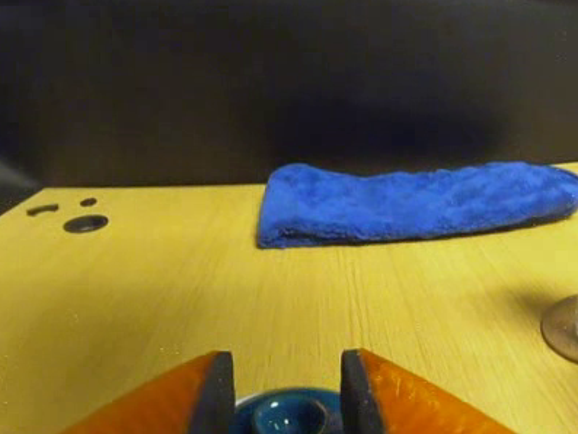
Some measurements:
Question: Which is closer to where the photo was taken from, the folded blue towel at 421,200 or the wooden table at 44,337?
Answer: The wooden table

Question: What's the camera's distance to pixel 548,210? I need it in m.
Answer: Approx. 0.412 m

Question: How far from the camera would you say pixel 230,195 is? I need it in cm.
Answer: Approx. 59.5 cm

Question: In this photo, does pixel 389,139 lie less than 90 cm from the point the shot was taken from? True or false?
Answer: True

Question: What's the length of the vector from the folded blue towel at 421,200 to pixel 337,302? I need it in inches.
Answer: Approx. 7.7 in

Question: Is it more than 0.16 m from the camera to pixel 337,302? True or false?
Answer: True

